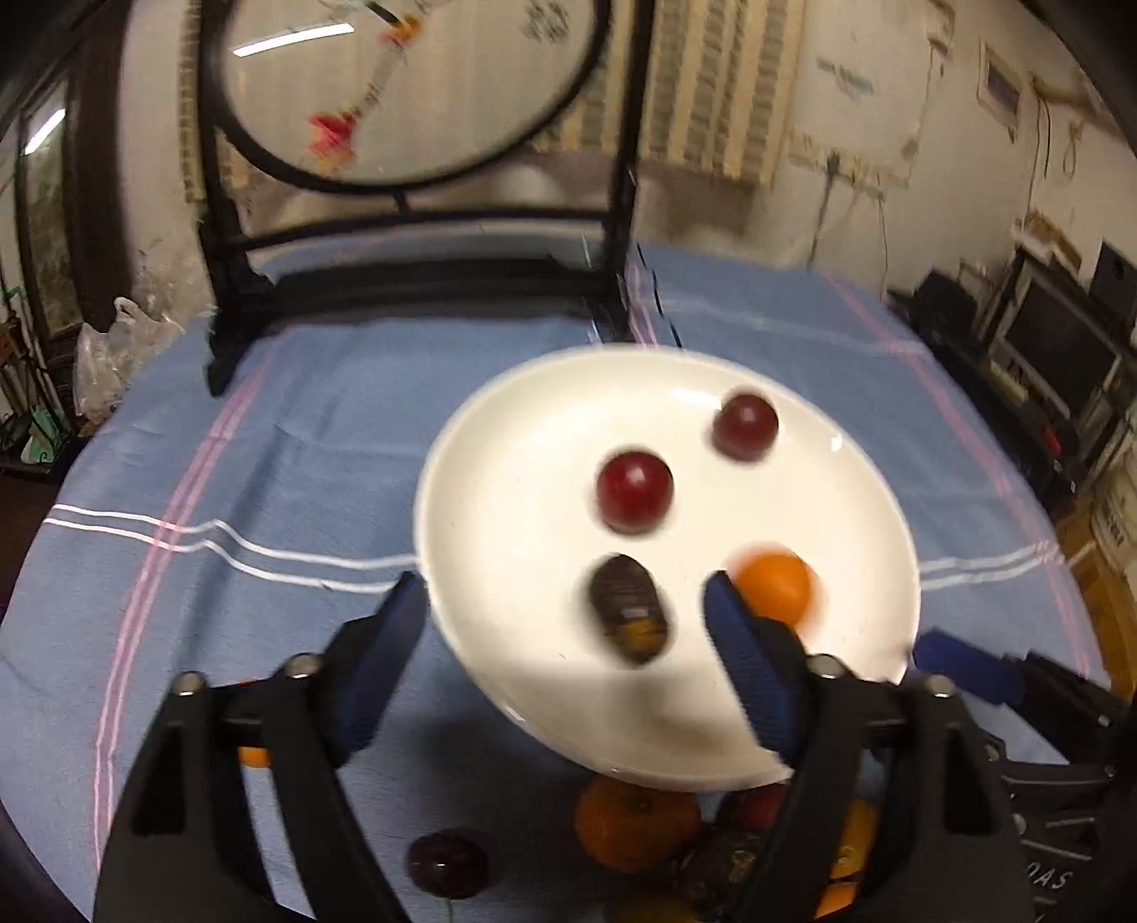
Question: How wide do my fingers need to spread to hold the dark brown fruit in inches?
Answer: about 1.0 inches

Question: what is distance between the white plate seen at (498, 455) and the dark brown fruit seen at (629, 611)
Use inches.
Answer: about 4.3 inches

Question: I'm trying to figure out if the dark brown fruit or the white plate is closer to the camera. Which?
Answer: the dark brown fruit

